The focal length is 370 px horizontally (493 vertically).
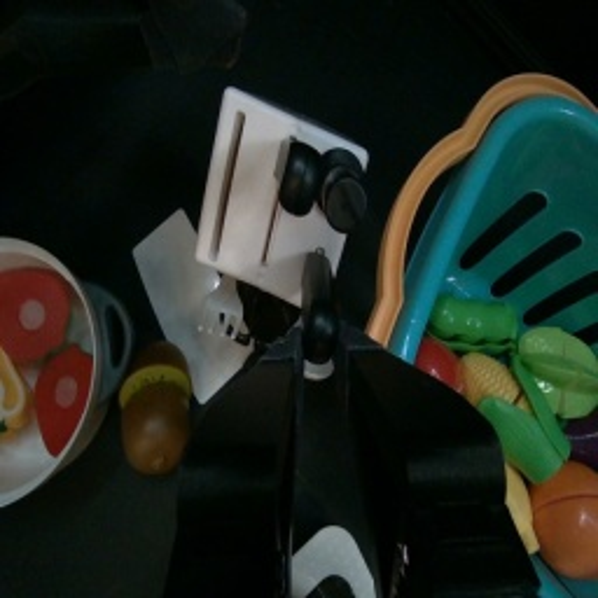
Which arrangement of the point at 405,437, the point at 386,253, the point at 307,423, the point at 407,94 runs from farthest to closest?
the point at 407,94, the point at 307,423, the point at 386,253, the point at 405,437

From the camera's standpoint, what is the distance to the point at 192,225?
0.975ft

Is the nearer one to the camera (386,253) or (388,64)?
(386,253)

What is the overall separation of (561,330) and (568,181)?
10.0 cm

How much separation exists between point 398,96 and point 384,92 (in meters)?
0.013

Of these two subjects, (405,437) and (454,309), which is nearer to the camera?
(405,437)

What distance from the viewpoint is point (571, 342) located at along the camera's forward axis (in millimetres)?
269

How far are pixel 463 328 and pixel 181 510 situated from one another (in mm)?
244

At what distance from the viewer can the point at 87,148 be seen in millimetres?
306

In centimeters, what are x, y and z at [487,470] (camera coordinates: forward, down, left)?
(7.2, 2.5, -3.7)

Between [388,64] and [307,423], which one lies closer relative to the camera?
[307,423]

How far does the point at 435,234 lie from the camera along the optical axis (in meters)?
0.172

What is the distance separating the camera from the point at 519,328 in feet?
0.945

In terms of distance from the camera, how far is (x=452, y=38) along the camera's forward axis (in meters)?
0.343

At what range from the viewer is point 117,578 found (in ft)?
0.823

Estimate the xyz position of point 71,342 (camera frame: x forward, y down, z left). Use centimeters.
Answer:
(25.0, 2.1, 15.6)

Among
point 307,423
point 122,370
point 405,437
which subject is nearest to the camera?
point 405,437

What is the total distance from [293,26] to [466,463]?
0.345 meters

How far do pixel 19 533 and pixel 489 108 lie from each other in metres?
0.355

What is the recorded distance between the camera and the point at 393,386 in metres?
0.095

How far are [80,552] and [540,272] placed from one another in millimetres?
358

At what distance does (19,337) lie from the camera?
0.243 metres

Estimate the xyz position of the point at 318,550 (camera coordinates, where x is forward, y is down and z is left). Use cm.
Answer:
(23.7, 12.2, -1.3)
